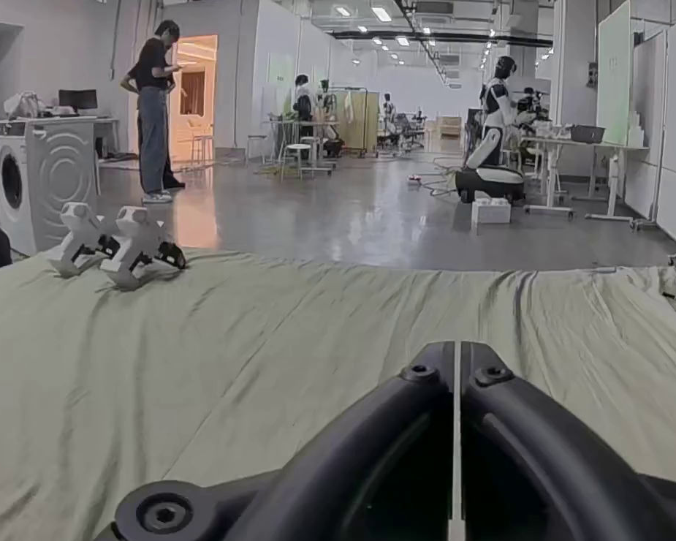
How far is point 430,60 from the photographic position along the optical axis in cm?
630.1

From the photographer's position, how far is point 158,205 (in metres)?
4.015

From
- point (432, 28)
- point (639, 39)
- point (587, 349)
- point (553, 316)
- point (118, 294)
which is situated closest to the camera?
point (587, 349)

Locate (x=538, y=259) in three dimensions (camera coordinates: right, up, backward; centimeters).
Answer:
(128.2, 3.6, -248.5)

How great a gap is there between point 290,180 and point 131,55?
4169 millimetres

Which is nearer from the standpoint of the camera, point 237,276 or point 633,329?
point 633,329

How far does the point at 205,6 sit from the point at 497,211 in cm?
664.2

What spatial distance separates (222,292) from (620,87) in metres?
3.937

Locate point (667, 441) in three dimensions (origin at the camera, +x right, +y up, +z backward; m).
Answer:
(0.391, -0.251, -0.396)

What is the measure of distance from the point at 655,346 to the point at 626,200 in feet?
12.668

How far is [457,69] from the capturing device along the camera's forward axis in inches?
245.88

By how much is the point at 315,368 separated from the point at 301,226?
2886 millimetres

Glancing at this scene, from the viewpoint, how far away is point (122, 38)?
6278 millimetres

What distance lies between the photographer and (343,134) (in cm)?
689.9

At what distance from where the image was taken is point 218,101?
22.998 ft

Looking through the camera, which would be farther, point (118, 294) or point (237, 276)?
point (237, 276)

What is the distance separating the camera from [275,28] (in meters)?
6.648

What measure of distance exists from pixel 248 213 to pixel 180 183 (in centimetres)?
135.8

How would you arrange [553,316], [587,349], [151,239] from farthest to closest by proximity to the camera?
[151,239]
[553,316]
[587,349]

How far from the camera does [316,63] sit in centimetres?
704.6

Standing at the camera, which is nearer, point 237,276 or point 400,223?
point 237,276

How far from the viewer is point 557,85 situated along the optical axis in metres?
4.833

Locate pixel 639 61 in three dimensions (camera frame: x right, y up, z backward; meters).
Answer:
(2.852, 1.957, -2.875)
